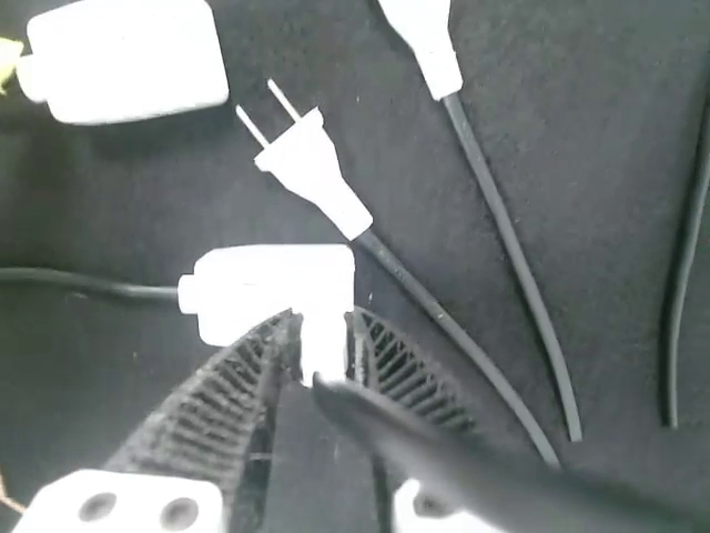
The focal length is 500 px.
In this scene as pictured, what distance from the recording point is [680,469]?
18.0cm

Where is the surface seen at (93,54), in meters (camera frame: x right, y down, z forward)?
(-0.070, -0.056, 0.140)

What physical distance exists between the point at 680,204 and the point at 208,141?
15.2 cm

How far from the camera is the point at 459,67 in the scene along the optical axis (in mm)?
155

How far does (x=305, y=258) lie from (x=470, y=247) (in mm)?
57

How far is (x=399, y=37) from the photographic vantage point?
0.15 meters

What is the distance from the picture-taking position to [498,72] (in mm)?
155

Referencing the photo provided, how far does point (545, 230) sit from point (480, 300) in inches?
1.21

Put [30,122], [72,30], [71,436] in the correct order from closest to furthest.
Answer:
[72,30] → [30,122] → [71,436]

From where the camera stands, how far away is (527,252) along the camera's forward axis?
0.17 m

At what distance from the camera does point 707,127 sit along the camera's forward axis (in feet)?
0.51

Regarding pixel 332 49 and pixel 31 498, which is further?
pixel 31 498

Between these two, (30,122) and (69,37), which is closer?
(69,37)

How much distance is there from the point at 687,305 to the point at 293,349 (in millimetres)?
134

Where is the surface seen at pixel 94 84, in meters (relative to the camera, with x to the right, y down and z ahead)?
(-0.071, -0.049, 0.141)

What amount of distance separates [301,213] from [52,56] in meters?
0.08

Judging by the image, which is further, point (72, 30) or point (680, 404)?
point (680, 404)

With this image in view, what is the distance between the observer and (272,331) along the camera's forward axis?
4.81 inches

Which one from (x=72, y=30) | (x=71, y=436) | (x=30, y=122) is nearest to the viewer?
(x=72, y=30)

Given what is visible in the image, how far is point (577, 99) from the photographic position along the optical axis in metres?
0.16

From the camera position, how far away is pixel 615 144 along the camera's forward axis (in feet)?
0.52

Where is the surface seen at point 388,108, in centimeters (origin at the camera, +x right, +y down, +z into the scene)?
(1.3, -4.7, 15.8)

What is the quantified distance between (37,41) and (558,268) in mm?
170
